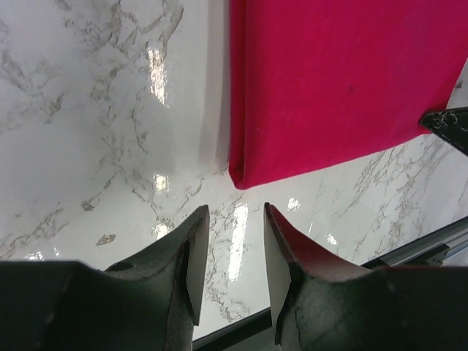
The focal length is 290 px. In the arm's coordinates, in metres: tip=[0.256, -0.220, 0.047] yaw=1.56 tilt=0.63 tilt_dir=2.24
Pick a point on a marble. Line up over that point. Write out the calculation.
Marble: at (114, 85)
Going straight down, the gripper lands at: (204, 181)
Gap right in the picture ≈ -0.042 m
Gap up in the picture ≈ 0.063 m
Picture right, in the arm's axes = (cos(yaw), sin(yaw)) = (cos(1.56), sin(1.56)) = (0.011, 1.000)
Picture up, in the arm's axes = (-sin(yaw), cos(yaw)) = (-1.000, 0.011)
Move = gap right × picture right + gap up × picture up = -0.042 × (0.011, 1.000) + 0.063 × (-1.000, 0.011) = (-0.063, -0.041) m
New position = tip + move = (0.256, -0.220) + (-0.063, -0.041) = (0.193, -0.261) m
Distance to move = √((-0.063)² + (-0.041)²) = 0.075 m
Lined up before moving (within 0.02 m)? 0.075 ≥ 0.02, so no
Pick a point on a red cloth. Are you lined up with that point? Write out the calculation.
Red cloth: at (335, 80)
Going straight down, the gripper lands at: (204, 181)
Gap right in the picture ≈ 0.085 m
Gap up in the picture ≈ 0.056 m
Picture right, in the arm's axes = (cos(yaw), sin(yaw)) = (cos(1.56), sin(1.56)) = (0.011, 1.000)
Picture up, in the arm's axes = (-sin(yaw), cos(yaw)) = (-1.000, 0.011)
Move = gap right × picture right + gap up × picture up = 0.085 × (0.011, 1.000) + 0.056 × (-1.000, 0.011) = (-0.055, 0.086) m
New position = tip + move = (0.256, -0.220) + (-0.055, 0.086) = (0.201, -0.134) m
Distance to move = √((-0.055)² + 0.086²) = 0.102 m
Lined up (within 0.02 m)? 0.102 ≥ 0.02, so no
